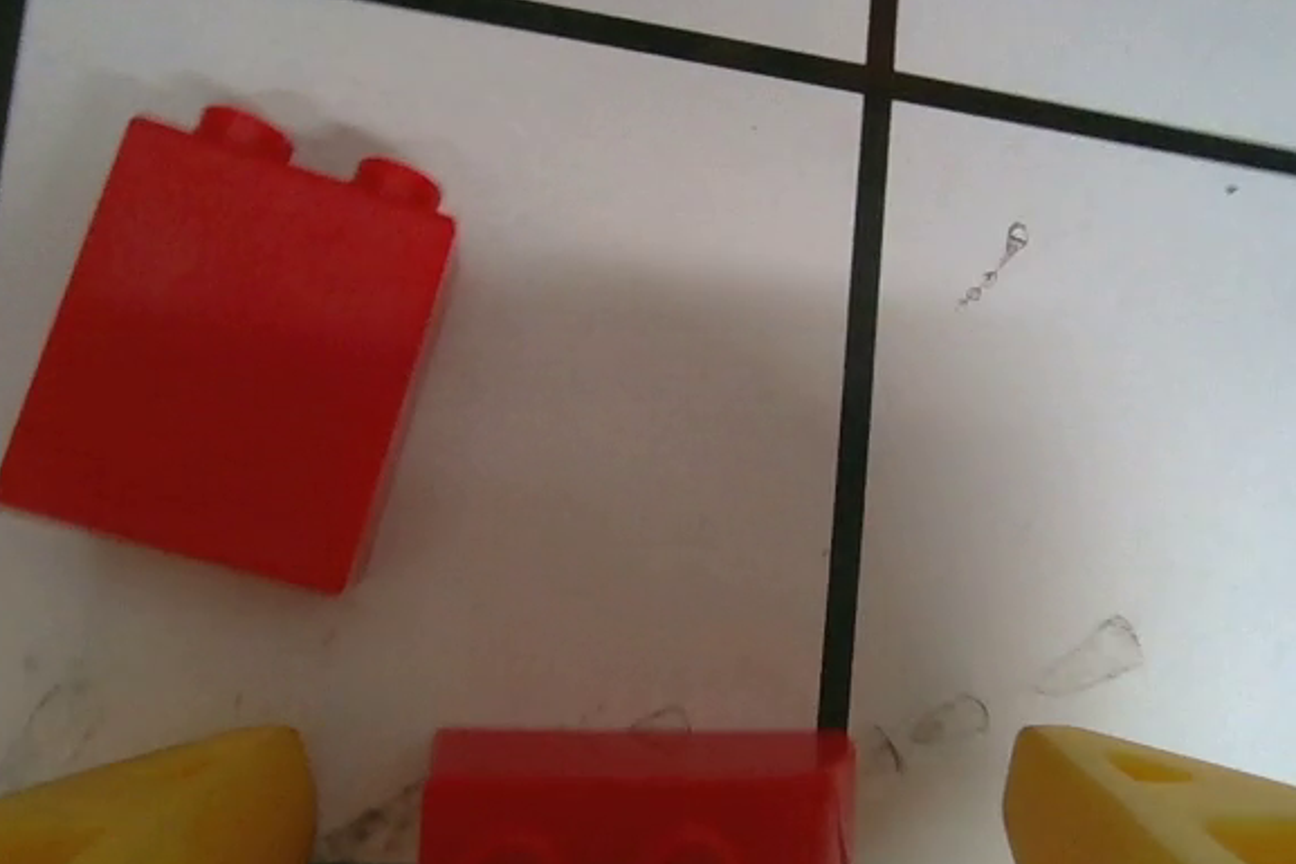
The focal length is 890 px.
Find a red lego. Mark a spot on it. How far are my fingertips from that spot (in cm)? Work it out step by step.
Where the fingertips would meet: pixel (658, 768), depth ≈ 9.4 cm
Red lego: pixel (212, 416), depth ≈ 8.1 cm
Forward = object depth − fingertip depth = 8.1 − 9.4 = -1.3 cm
Right of the fingertips ≈ -4.1 cm
Down from the fingertips ≈ -3.7 cm
Straight-line distance = √(forward² + right² + down²) = √((-1.3)² + (-4.1)² + (-3.7)²) = 5.7 cm
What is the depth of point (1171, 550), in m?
0.116
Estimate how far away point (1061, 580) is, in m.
0.113
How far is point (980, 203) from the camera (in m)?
0.114
